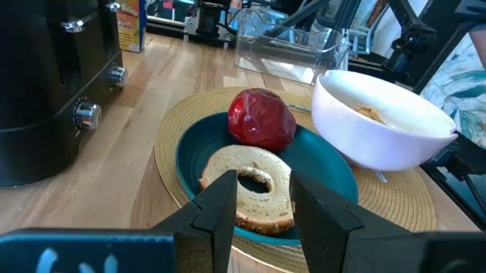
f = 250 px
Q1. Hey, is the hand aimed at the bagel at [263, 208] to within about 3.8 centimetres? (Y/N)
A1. N.

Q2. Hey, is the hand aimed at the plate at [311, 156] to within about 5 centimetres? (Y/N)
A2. N.

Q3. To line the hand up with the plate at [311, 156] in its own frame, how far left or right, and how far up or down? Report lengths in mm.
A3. 77 right / 78 down

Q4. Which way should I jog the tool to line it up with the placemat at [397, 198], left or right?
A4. right

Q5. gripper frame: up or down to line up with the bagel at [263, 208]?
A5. down

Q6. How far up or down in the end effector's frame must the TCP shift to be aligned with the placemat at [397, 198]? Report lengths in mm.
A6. 123 down

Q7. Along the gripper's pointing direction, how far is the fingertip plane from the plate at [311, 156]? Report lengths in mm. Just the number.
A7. 201

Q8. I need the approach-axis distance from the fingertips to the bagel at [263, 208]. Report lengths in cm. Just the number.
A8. 9.2

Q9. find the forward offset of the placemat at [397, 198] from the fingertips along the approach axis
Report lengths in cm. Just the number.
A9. 17.1

